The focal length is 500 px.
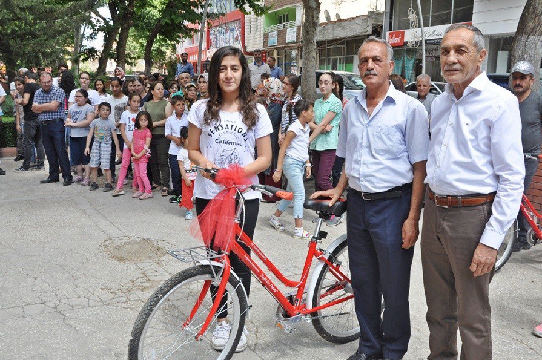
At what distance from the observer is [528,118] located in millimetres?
5089

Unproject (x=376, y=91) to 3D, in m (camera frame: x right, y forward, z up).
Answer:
(0.63, 2.98, 0.53)

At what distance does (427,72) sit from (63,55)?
15543mm

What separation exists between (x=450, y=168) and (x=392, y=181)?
423 mm

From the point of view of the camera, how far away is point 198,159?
3.18 metres

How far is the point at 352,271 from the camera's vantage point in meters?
3.25

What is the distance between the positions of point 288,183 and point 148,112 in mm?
3011

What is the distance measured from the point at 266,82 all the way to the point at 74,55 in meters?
17.6

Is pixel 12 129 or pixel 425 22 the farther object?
pixel 425 22

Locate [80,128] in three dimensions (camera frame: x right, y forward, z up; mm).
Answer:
(-3318, 8807, 899)

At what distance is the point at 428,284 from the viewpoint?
9.58 feet

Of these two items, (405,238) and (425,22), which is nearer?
(405,238)

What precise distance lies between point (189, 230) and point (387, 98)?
4.67 feet

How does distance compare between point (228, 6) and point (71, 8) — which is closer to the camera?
point (71, 8)

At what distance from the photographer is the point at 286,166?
6134 millimetres

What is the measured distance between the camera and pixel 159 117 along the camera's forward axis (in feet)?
27.7

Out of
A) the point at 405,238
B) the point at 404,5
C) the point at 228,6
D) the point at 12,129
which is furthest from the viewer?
the point at 228,6

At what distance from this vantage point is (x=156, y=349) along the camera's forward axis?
2867mm

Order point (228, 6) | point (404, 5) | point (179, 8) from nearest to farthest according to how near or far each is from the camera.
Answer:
point (179, 8) < point (404, 5) < point (228, 6)

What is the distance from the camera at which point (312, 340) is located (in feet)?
11.8

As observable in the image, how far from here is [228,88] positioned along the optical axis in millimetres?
3164

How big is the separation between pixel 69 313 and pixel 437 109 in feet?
10.2

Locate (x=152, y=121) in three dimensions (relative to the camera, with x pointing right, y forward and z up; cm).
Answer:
(-196, 836, 98)
